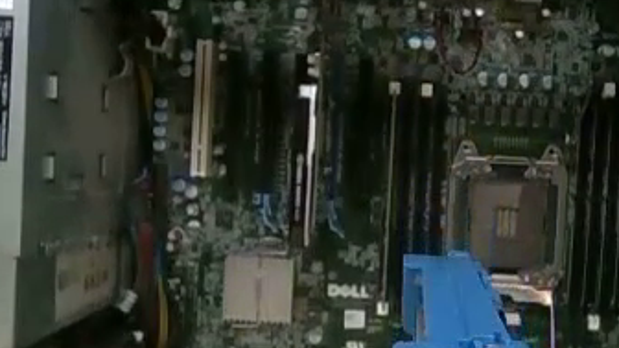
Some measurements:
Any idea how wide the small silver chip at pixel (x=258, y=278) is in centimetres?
4.5
